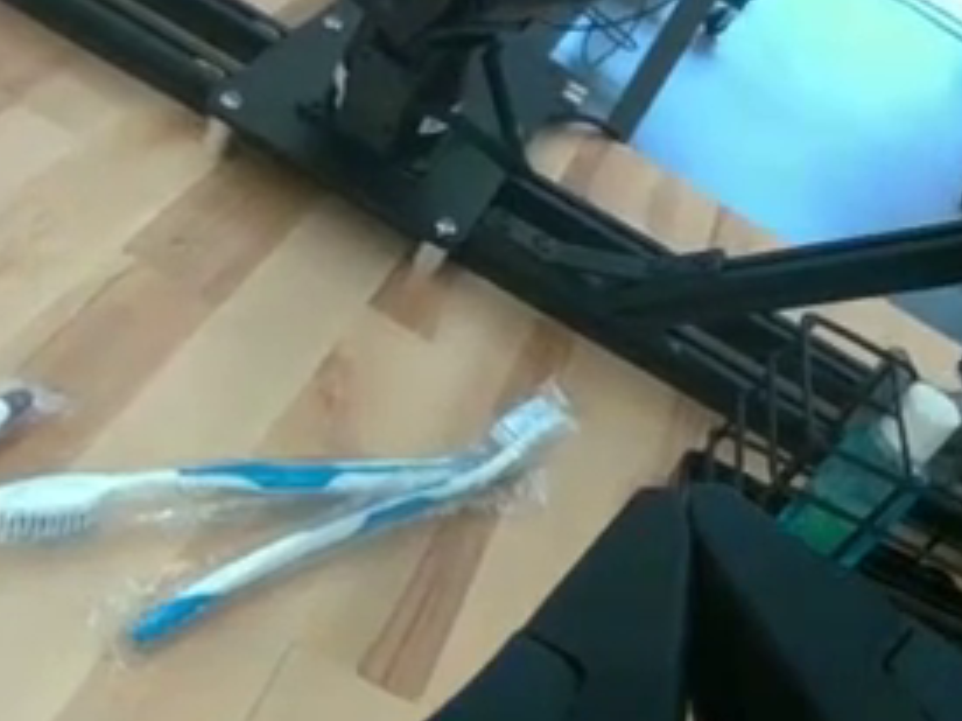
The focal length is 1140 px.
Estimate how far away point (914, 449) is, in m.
0.413
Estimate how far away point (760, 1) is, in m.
3.520
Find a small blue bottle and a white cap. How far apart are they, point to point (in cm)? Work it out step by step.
Small blue bottle: pixel (865, 488), depth ≈ 41.8 cm
White cap: pixel (925, 418), depth ≈ 41.5 cm
Offset in the image plane ≈ 3.3 cm
Depth offset = 41.8 − 41.5 = 0.3 cm
Distance = √(offset in the image plane² + depth offset²) = √(3.3² + 0.3²) = 3.3 cm
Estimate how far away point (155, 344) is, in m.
0.404
